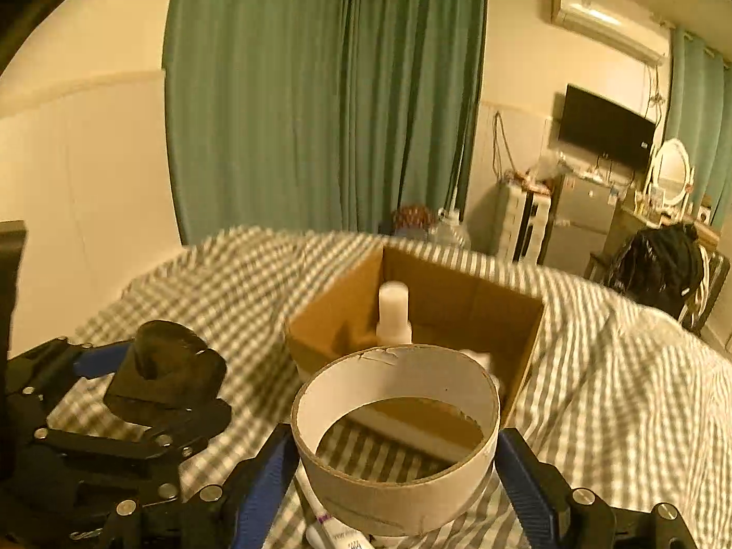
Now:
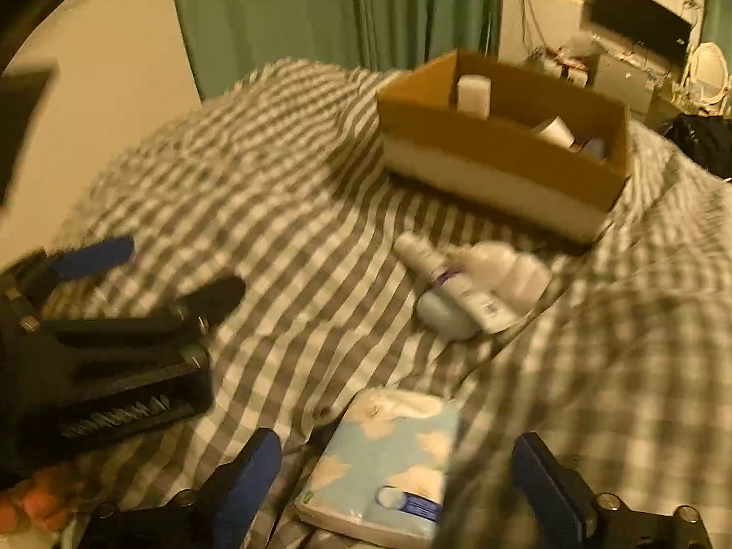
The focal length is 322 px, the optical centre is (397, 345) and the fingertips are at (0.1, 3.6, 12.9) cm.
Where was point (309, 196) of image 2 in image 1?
[232, 419]
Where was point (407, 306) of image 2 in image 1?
[299, 531]
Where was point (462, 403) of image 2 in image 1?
out of view
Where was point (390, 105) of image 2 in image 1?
[297, 345]
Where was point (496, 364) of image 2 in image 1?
out of view
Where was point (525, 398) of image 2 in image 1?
out of view
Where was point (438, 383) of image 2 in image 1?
out of view
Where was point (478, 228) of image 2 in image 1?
[374, 454]
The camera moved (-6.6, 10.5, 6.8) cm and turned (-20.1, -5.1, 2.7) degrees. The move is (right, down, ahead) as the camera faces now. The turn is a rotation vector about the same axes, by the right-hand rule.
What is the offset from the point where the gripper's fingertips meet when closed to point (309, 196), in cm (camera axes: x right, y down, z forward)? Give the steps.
Same point in image 1: (232, 419)
Lens distortion: too large to triangulate
Depth by eye ≈ 25.8 cm
Right of the camera ≈ -7.9 cm
Down from the camera ≈ -13.3 cm
Offset = (right, down, depth) - fingertips = (-7.9, -13.3, 25.8) - (0.1, 3.6, 12.9) = (-8.0, -16.9, 12.9) cm
Between the fingers? no
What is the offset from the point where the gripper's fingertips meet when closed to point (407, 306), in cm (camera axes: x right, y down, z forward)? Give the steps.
Same point in image 1: (299, 531)
Lens distortion: too large to triangulate
Depth by eye ≈ 22.9 cm
Right of the camera = (x - centre x) * depth / focal length = (407 - 397) * 22.9 / 322 = 0.7 cm
Down from the camera = (y - centre y) * depth / focal length = (306 - 345) * 22.9 / 322 = -2.8 cm
Offset = (right, down, depth) - fingertips = (0.7, -2.8, 22.9) - (0.1, 3.6, 12.9) = (0.6, -6.4, 10.0) cm
Between the fingers? no
